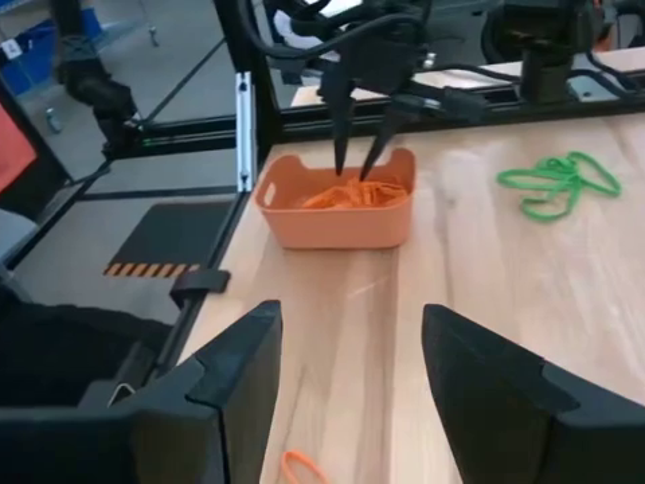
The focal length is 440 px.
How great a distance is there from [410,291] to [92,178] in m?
2.345

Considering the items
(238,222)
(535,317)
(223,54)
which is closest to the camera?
(535,317)

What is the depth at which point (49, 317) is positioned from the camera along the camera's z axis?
2.355 ft

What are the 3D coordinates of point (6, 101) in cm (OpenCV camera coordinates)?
(-146.8, -65.1, 197.8)

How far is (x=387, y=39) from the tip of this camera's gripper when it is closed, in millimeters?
290

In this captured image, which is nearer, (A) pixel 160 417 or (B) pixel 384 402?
(A) pixel 160 417

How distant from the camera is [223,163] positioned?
221.1cm

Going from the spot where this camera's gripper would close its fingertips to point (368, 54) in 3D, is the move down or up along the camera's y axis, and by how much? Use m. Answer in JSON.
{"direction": "up", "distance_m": 0.168}

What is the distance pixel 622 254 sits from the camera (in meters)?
0.370

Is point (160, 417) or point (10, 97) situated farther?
point (10, 97)

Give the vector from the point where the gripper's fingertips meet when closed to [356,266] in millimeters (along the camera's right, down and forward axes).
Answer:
(24, 5, 306)

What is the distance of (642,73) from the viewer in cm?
54.8

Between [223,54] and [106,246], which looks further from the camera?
[223,54]

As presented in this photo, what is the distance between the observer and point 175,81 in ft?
10.346

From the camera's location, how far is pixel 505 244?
40.3 cm

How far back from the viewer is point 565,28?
0.459 meters

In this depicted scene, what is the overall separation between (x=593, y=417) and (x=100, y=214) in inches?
90.30

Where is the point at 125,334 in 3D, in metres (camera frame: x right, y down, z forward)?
(-0.306, 0.143, 0.668)

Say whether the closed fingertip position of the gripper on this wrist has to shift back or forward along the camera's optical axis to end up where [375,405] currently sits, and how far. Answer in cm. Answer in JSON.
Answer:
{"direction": "forward", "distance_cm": 20.3}

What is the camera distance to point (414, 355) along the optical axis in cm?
33.6

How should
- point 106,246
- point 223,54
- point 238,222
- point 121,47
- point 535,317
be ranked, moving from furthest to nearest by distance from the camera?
point 121,47, point 223,54, point 106,246, point 238,222, point 535,317

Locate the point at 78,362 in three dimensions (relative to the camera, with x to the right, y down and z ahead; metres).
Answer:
(-0.361, 0.178, 0.633)

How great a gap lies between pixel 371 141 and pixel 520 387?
535 mm

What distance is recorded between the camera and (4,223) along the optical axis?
0.719 meters

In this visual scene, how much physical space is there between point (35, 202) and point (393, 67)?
89.16 inches

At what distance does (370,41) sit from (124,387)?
318 millimetres

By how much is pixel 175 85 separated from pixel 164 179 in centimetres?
121.8
